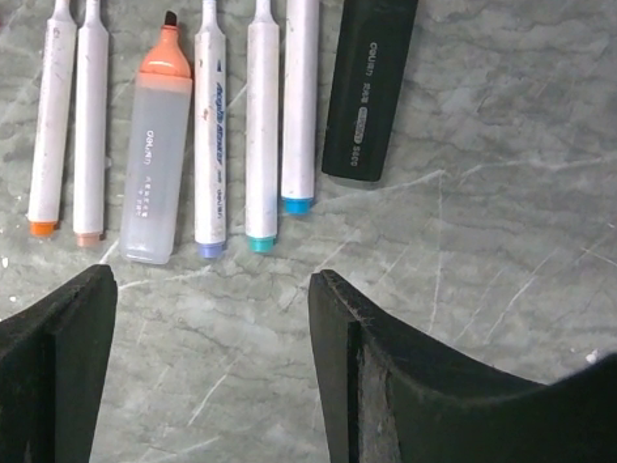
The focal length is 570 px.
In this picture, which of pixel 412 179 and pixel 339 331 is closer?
pixel 339 331

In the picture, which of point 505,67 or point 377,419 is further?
point 505,67

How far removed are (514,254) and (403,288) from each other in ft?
0.153

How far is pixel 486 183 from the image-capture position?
0.241 meters

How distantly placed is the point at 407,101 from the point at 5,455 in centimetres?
19.8

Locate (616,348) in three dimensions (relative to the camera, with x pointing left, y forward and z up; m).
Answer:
(-0.125, 0.253, -0.048)

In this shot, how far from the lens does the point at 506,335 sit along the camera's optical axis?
252mm

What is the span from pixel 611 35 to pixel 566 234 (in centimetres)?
7.8

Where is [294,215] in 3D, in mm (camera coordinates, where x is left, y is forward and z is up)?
(7, 243, 7)

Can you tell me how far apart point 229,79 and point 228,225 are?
62mm

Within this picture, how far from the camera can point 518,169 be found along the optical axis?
24.0 centimetres

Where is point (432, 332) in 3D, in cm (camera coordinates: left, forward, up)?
(-5.1, 25.2, -4.3)

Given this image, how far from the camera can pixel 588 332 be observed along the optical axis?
25.1cm

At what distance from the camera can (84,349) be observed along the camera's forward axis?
0.117 metres

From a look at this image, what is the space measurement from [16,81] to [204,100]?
0.088m

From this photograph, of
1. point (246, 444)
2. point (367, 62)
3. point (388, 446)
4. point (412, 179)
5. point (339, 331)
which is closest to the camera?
point (388, 446)

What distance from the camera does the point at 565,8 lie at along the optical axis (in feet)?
0.750

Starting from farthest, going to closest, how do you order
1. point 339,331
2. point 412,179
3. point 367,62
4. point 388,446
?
point 412,179 → point 367,62 → point 339,331 → point 388,446

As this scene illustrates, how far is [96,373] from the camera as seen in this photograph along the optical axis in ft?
0.418

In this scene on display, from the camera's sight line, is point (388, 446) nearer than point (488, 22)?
Yes

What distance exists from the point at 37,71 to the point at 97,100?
33mm

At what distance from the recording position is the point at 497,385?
7.2 centimetres

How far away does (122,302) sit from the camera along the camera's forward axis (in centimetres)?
25.1
